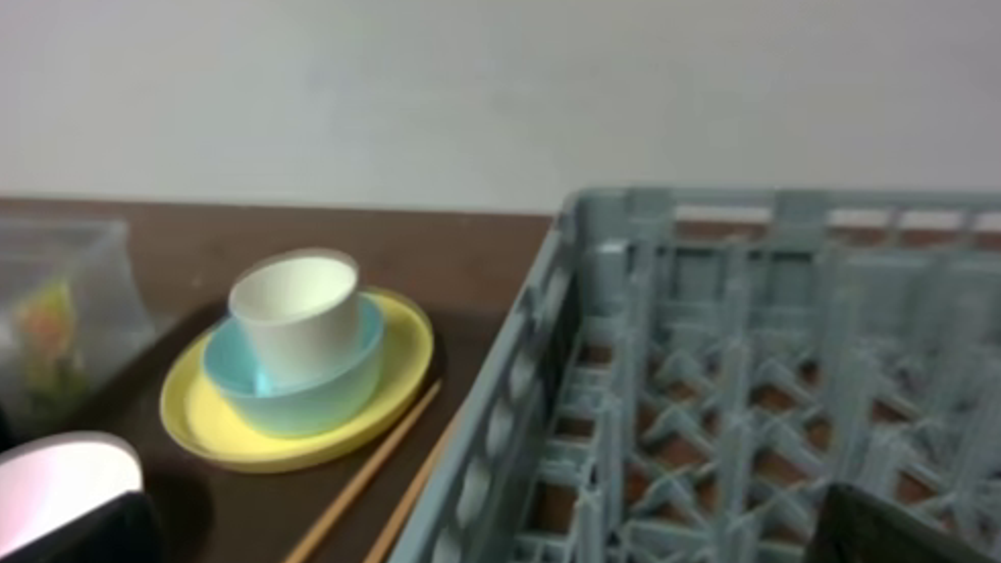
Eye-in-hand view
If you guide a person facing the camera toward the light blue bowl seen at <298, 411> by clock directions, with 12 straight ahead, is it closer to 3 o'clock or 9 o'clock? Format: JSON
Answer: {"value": "3 o'clock"}
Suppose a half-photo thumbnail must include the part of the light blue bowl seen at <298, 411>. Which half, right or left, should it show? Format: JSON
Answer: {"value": "left"}
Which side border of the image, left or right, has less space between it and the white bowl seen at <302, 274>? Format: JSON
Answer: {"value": "left"}
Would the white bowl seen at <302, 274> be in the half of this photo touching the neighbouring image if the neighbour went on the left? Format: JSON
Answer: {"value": "yes"}
